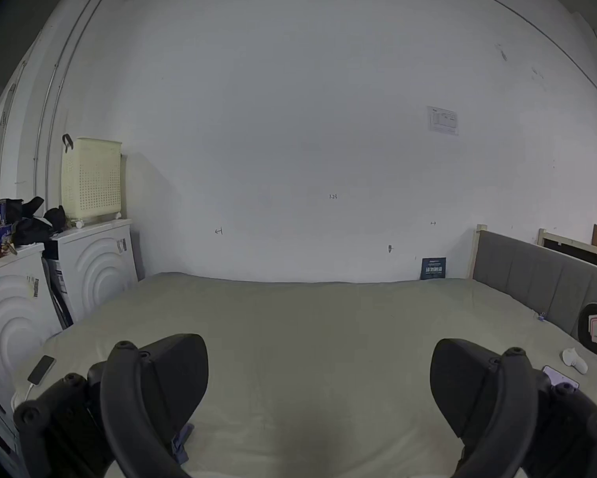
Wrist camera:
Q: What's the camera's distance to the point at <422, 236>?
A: 116.5 centimeters
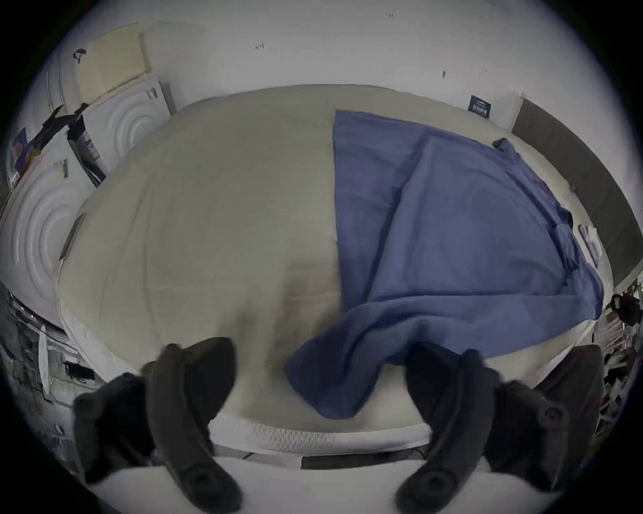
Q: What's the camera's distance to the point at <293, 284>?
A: 14.8 centimeters
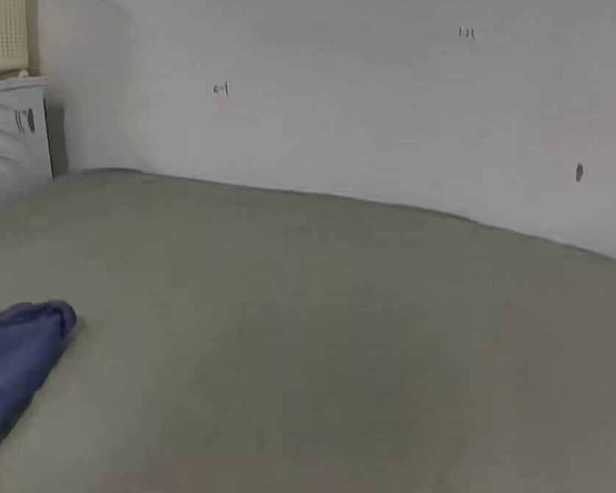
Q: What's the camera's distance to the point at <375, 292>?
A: 54.9 centimeters
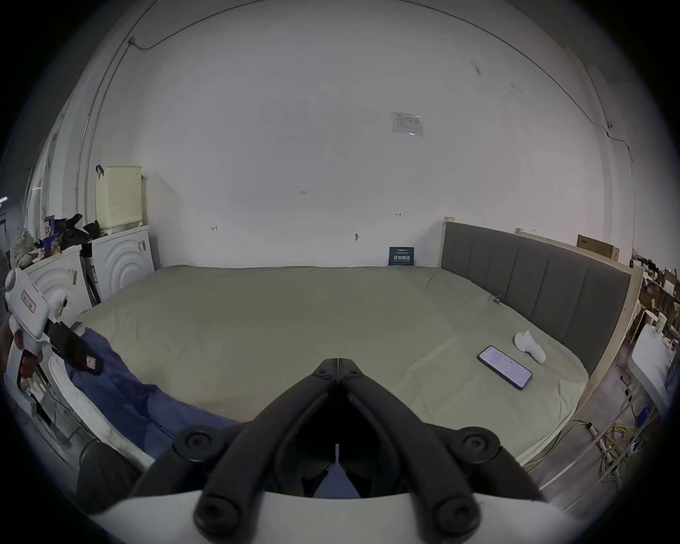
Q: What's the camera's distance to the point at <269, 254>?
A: 127.2 centimeters
